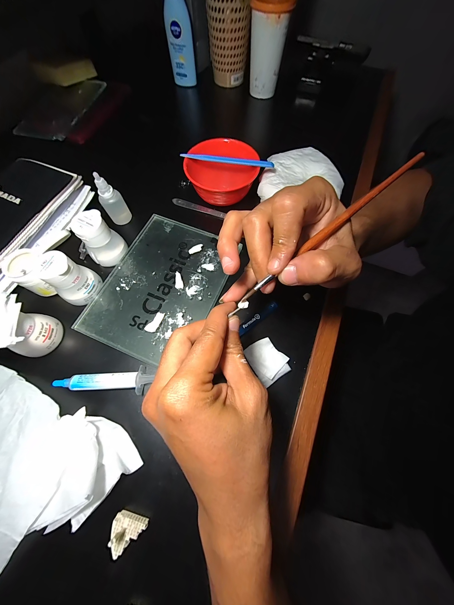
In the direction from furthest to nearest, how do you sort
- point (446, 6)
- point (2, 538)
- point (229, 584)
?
point (446, 6)
point (2, 538)
point (229, 584)

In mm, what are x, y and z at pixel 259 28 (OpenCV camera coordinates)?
(57, -483, 371)

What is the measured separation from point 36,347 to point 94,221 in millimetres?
161

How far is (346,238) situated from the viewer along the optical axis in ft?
0.531

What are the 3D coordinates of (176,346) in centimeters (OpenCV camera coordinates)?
(-3.8, 3.2, 15.5)

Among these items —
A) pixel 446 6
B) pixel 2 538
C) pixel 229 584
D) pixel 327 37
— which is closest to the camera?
pixel 229 584

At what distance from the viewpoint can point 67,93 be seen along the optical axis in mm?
441

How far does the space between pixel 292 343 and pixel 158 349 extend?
16.3cm

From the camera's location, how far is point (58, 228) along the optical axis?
316 mm

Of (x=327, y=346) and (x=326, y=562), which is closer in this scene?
(x=327, y=346)

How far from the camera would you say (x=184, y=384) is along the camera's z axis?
0.121 meters

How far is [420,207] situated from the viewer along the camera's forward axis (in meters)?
0.257

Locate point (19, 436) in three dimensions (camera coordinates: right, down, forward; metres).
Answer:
(-0.203, 0.132, 0.206)

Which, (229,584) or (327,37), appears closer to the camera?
(229,584)

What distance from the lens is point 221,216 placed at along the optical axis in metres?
0.338

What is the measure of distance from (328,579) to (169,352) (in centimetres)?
107.1

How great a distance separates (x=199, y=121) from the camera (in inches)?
21.73

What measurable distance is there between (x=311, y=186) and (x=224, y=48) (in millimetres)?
519

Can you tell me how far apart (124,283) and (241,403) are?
0.743ft

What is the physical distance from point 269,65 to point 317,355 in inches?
21.93

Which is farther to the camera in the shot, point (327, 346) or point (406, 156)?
point (406, 156)

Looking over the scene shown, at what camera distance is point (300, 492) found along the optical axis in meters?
0.203

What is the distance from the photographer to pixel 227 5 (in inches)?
14.72
